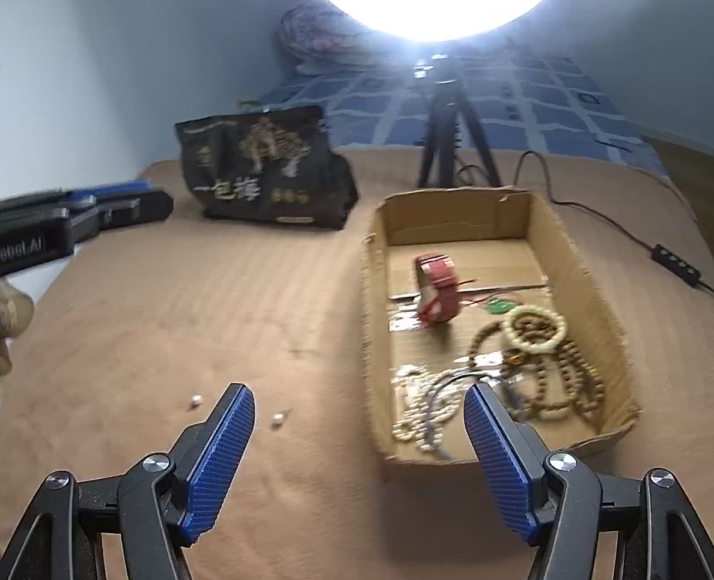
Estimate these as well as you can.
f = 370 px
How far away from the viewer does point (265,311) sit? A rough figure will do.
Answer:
Approximately 0.35 m.
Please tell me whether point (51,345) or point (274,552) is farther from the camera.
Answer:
Point (51,345).
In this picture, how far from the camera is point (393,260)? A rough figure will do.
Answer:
Approximately 0.37 m.
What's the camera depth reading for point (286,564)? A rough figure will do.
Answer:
Approximately 0.19 m.
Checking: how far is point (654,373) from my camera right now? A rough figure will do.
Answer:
Approximately 0.24 m.
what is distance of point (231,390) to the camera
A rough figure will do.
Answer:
Approximately 0.11 m.
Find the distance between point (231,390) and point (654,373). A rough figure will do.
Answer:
Approximately 0.32 m.
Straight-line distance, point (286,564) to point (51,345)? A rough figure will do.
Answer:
Approximately 0.42 m.
